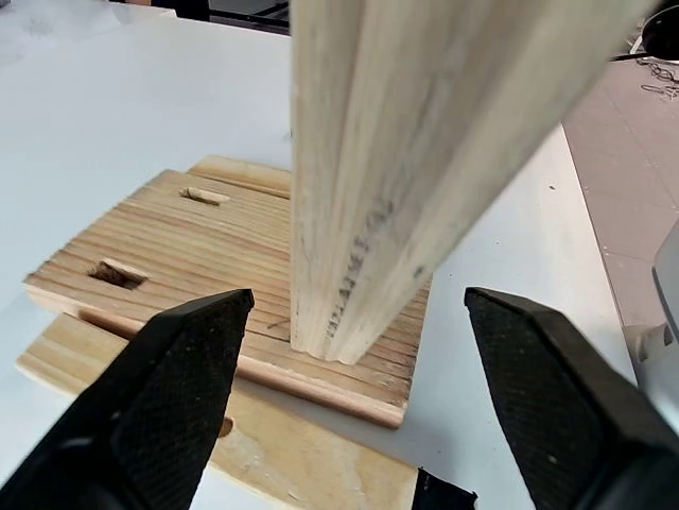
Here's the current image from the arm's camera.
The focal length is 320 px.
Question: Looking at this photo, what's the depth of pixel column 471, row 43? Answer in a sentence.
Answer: From where the picture was taken, pixel column 471, row 43 is about 0.049 meters away.

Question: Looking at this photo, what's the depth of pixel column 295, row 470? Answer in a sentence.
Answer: From where the picture was taken, pixel column 295, row 470 is about 0.140 meters away.

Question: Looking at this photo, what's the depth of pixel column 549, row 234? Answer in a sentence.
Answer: From where the picture was taken, pixel column 549, row 234 is about 0.315 meters away.

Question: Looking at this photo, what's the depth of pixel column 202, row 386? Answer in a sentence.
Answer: From where the picture was taken, pixel column 202, row 386 is about 0.070 meters away.

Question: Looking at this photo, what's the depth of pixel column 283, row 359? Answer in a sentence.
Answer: From where the picture was taken, pixel column 283, row 359 is about 0.165 meters away.

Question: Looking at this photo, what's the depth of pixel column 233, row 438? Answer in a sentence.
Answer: From where the picture was taken, pixel column 233, row 438 is about 0.147 meters away.

